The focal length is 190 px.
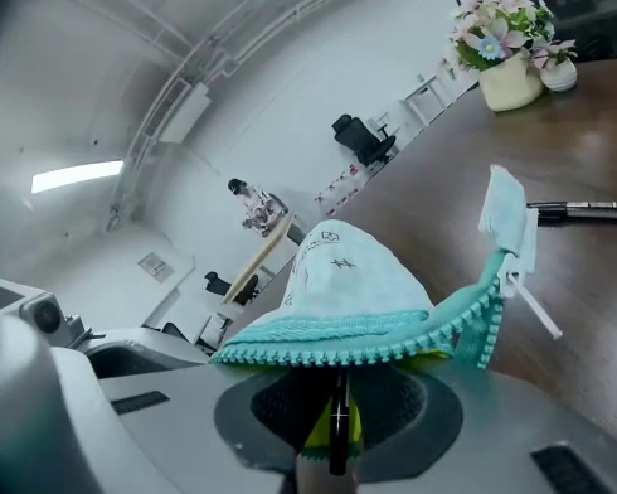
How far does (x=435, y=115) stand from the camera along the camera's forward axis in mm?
2476

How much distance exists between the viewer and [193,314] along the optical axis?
3074 millimetres

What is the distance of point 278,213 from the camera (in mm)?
2640

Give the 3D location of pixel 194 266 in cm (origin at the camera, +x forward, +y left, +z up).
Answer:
(379.3, 237.9, -39.7)

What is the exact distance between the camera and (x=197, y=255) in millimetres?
3708

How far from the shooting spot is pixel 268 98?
2.624m

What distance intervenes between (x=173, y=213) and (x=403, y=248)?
427.6 centimetres

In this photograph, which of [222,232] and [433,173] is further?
[222,232]

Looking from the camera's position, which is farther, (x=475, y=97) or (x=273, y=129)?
(x=273, y=129)

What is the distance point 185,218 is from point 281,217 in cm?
216.0

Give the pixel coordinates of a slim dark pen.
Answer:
(340, 432)

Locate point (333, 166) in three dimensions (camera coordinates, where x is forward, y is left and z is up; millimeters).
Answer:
(2997, -377, 1327)

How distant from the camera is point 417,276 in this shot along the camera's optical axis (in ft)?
0.521

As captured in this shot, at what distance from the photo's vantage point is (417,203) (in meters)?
0.235

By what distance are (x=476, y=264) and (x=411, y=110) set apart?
12.098 ft

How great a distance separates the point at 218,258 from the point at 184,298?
970mm

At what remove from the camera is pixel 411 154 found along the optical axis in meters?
0.377

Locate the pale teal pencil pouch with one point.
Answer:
(348, 274)

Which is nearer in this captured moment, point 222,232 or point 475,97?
point 475,97
